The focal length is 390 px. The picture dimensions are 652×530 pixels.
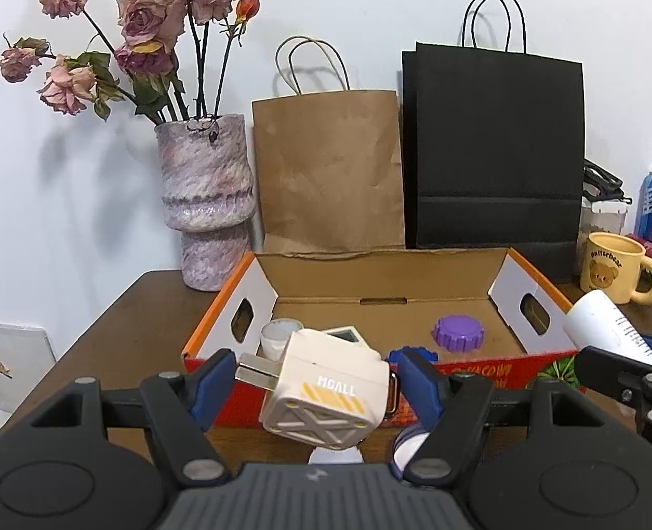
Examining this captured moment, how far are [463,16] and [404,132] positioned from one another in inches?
8.78

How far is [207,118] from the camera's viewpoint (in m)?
0.442

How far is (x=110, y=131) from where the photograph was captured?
1.838ft

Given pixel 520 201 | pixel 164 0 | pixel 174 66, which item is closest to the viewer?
pixel 164 0

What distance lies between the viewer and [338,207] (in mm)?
525

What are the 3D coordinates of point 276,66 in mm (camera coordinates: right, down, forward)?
(-73, -297, 523)

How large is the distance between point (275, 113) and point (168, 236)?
285mm

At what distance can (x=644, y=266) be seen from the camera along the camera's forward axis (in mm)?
401

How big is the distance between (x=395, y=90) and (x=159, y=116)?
0.339 meters

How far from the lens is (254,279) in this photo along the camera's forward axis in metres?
0.445

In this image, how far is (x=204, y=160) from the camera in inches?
17.92

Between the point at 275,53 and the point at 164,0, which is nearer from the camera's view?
the point at 164,0

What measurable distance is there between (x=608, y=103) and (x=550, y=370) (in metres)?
0.558

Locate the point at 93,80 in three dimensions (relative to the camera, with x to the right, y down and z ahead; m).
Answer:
(-0.276, -0.219, 0.362)

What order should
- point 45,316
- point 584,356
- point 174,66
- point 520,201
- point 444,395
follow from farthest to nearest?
point 45,316 → point 520,201 → point 174,66 → point 584,356 → point 444,395

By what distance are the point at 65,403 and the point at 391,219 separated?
486 millimetres

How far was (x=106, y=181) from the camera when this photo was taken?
0.593 metres

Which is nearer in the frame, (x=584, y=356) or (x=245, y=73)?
(x=584, y=356)

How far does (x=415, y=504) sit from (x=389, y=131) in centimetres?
50.6

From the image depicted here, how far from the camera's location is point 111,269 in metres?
0.656

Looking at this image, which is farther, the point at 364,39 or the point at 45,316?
the point at 45,316

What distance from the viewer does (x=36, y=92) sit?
52.5 cm

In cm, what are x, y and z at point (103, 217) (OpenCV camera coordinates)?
(-40.4, -8.6, 61.8)
